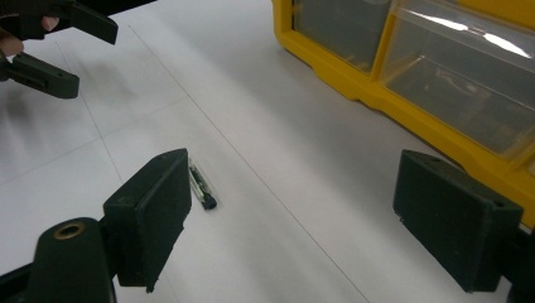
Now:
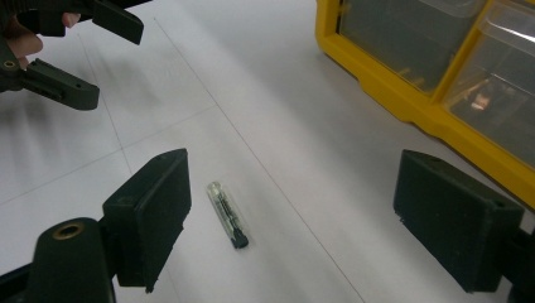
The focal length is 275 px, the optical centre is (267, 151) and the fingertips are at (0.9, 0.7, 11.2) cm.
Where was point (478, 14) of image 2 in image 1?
[391, 1]
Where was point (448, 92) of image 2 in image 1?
[382, 70]
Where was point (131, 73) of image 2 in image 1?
[108, 73]
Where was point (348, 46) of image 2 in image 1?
[303, 40]
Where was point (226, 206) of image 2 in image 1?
[196, 176]
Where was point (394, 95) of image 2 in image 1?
[342, 78]
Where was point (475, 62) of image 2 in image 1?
[398, 43]
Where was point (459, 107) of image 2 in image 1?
[393, 83]
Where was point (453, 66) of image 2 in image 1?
[382, 47]
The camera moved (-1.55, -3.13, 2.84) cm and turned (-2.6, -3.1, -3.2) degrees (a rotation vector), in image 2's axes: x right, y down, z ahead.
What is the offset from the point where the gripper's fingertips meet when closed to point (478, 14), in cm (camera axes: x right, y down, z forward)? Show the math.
Match in image 1: (391, 1)
Lens distortion: small
Corrected for the turn = (391, 1) rotated by (2.6, 3.1, 3.2) degrees = (422, -12)
Shift in x = 422 - 478 = -56 px
Pixels from centre = 422 - 267 = 155 px
Depth = (focal length * move right - pixels from centre * move ahead) / shift = (275 * (-1.55) - 155 * 2.84) / (-56) = (-426.25 - 440.2) / (-56) = -866.45 / (-56) = 15.5 cm
Right of the camera: about 12.1 cm
Down from the camera: about -7.8 cm
From the fingertips = (right, down, depth) - fingertips = (12.1, -7.8, 15.5) - (0.9, 0.7, 11.2) = (11.2, -8.5, 4.3) cm
Would closing now pinch that exact spot? no
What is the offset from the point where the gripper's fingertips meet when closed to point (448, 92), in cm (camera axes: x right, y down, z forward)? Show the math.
Match in image 1: (382, 70)
Lens distortion: small
Corrected for the turn = (382, 70) rotated by (2.6, 3.1, 3.2) degrees = (407, 61)
Shift in x = 407 - 448 = -41 px
Pixels from centre = 407 - 267 = 140 px
Depth = (focal length * move right - pixels from centre * move ahead) / shift = (275 * (-1.55) - 140 * 2.84) / (-41) = (-426.25 - 397.6) / (-41) = -823.85 / (-41) = 20.1 cm
Right of the camera: about 13.4 cm
Down from the camera: about -4.3 cm
From the fingertips = (right, down, depth) - fingertips = (13.4, -4.3, 20.1) - (0.9, 0.7, 11.2) = (12.5, -5.0, 8.9) cm
Would closing now pinch that exact spot? no
